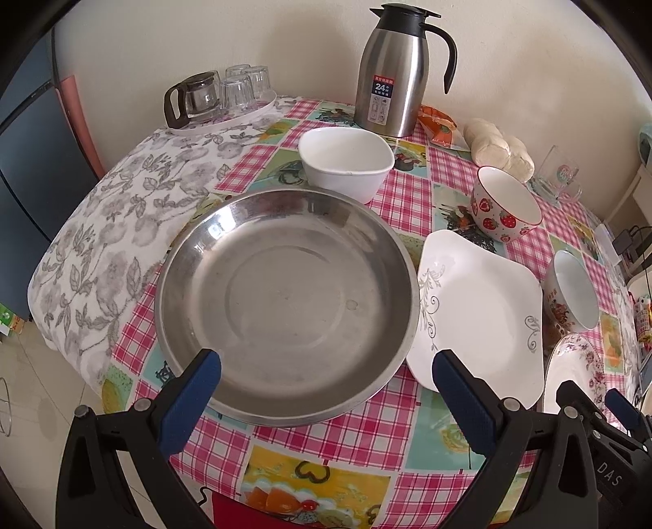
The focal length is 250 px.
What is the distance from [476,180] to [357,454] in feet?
1.08

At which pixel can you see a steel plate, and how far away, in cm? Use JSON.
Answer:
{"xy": [285, 301], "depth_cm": 22.9}

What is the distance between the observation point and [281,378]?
191mm

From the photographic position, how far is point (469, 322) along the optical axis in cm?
21.8

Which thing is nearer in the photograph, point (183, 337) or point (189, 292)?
point (183, 337)

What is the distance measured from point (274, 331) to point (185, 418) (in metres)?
0.14

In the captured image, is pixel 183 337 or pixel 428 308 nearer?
pixel 183 337

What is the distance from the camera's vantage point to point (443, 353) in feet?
0.32

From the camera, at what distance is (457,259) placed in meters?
0.24

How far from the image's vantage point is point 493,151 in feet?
1.12

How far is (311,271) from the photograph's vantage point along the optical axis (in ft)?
0.81

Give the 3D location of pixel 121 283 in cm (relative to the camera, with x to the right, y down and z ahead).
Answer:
(-24.5, 0.4, 22.7)

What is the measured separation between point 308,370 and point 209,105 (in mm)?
560

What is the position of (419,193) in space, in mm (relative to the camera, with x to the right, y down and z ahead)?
(133, -122, 320)

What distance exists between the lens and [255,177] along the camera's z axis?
1.053 ft

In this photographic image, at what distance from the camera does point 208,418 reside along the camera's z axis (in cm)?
16.7

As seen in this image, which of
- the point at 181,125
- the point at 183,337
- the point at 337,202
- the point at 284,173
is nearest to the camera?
the point at 183,337

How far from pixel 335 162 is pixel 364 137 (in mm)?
55
